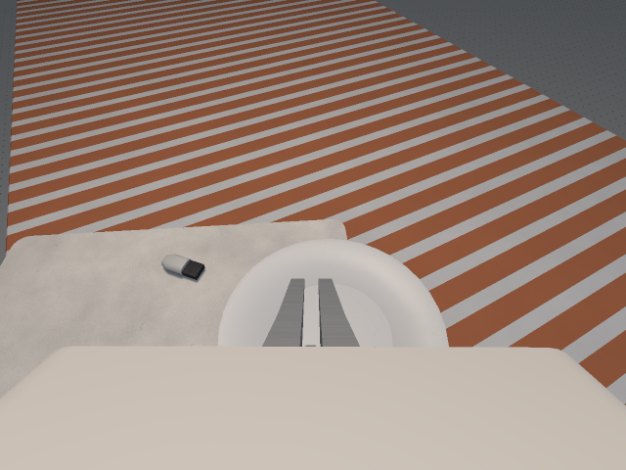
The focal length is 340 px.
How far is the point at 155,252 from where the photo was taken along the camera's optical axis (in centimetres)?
27.2

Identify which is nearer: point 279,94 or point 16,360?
point 16,360

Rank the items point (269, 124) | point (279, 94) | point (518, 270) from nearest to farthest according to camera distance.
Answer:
point (518, 270), point (269, 124), point (279, 94)

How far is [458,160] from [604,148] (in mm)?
161

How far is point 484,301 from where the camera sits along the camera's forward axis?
24.7 cm

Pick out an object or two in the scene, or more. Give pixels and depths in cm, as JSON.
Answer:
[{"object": "USB stick", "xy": [182, 266], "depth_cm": 25.2}]

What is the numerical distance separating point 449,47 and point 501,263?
39.1 centimetres

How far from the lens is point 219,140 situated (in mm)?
364

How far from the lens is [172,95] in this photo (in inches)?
16.57

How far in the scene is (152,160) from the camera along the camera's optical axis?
343 millimetres

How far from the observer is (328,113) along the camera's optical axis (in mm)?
399

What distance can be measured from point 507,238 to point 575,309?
6.9 cm

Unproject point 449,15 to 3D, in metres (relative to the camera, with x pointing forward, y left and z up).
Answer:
(2.352, -0.933, 1.501)

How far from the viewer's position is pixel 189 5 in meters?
0.613

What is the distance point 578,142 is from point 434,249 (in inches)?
9.19

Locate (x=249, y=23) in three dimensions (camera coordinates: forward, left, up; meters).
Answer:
(0.562, 0.103, 0.344)

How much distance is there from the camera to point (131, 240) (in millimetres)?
279

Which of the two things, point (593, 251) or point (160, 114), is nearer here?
point (593, 251)
